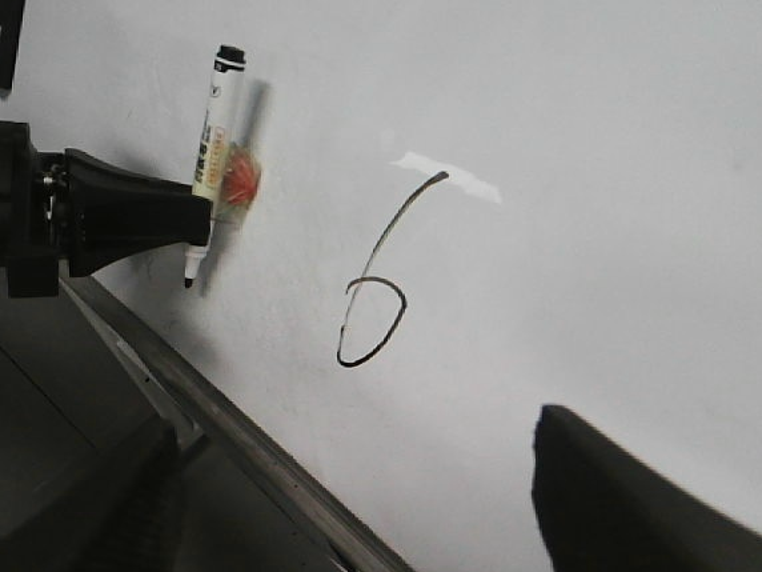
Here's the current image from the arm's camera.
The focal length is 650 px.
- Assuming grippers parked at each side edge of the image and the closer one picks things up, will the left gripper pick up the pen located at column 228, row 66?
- yes
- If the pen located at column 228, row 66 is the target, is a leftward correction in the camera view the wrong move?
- no
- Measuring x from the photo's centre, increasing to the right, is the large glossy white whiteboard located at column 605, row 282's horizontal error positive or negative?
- positive
